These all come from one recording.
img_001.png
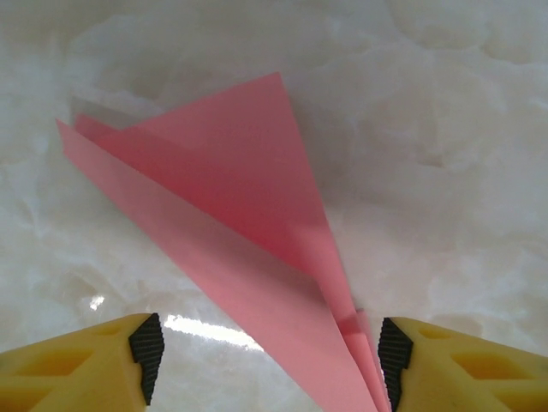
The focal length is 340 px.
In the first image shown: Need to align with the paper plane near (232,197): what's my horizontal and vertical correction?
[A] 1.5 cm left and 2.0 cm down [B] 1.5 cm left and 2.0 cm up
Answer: B
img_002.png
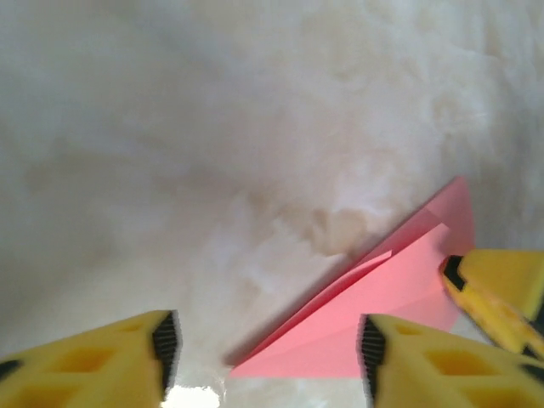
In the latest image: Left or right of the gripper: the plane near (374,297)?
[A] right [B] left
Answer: A
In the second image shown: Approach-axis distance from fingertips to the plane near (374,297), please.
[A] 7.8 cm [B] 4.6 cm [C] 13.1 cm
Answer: A
